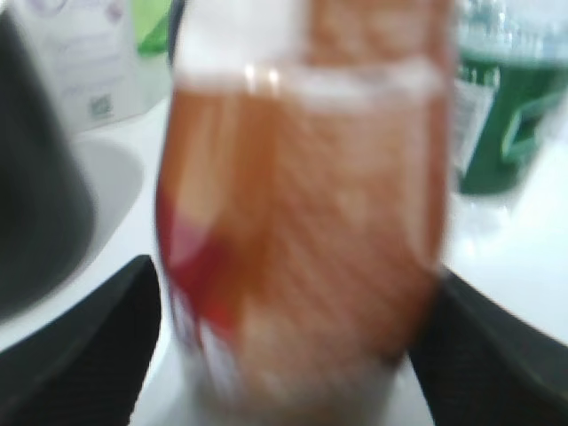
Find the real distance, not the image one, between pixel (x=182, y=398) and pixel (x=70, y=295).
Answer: 5.9 cm
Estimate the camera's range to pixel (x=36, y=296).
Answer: 15.1 cm
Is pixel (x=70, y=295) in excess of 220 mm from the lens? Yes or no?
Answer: no
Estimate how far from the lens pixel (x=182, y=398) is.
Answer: 13.0 cm
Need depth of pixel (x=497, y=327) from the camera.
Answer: 8.3 cm
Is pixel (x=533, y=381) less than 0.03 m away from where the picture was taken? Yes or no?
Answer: no
